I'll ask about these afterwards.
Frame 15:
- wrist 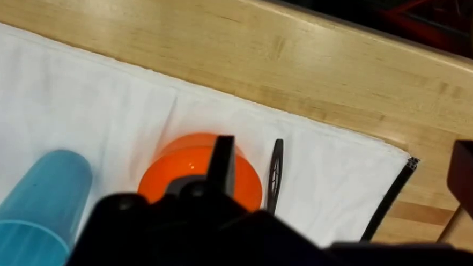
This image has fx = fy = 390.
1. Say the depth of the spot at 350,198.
45.2 centimetres
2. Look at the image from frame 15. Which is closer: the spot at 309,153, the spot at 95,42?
The spot at 95,42
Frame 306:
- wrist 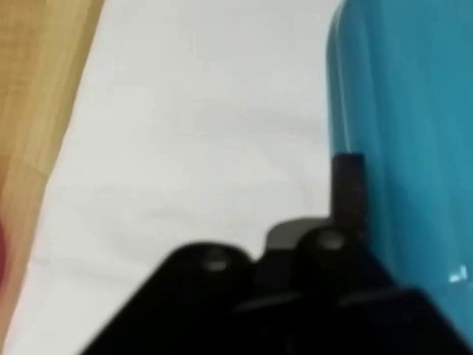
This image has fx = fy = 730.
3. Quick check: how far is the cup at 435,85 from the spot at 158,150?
24.8 centimetres
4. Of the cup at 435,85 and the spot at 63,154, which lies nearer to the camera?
The cup at 435,85
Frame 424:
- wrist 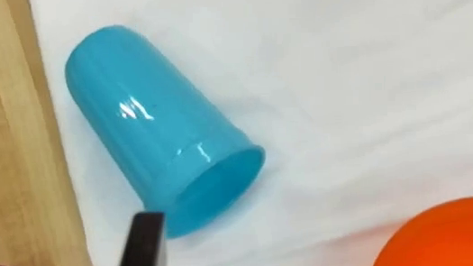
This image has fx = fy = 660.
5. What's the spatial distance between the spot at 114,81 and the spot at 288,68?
10.8 centimetres
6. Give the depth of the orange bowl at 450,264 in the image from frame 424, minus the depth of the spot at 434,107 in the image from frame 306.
18.8 centimetres
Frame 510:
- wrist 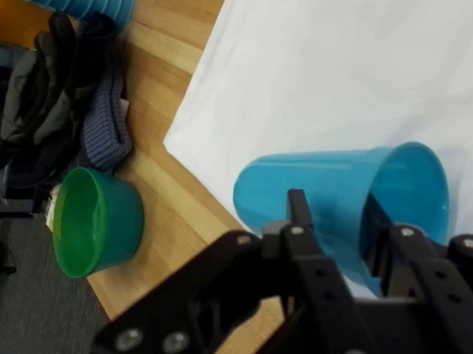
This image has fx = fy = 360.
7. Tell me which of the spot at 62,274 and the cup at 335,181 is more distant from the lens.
The spot at 62,274
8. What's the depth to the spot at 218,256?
10.9 centimetres
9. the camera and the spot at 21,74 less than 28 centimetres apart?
No
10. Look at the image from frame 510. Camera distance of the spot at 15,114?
46.6 centimetres
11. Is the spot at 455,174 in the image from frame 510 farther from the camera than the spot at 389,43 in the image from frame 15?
No
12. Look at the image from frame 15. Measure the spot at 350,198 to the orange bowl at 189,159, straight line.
19.8 centimetres
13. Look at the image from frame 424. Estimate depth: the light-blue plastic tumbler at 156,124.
35.7 centimetres
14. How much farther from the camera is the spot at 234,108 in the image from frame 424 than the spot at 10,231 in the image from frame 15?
7.3 centimetres
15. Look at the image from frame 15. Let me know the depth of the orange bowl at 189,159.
38.0 centimetres
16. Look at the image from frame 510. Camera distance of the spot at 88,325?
215.4 centimetres
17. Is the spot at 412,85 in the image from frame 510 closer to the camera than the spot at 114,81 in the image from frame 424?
Yes
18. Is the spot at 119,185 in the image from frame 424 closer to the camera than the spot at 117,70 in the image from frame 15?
No
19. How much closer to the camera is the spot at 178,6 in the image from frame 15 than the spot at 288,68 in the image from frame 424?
6.4 centimetres
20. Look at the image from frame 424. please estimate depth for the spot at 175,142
35.1 centimetres
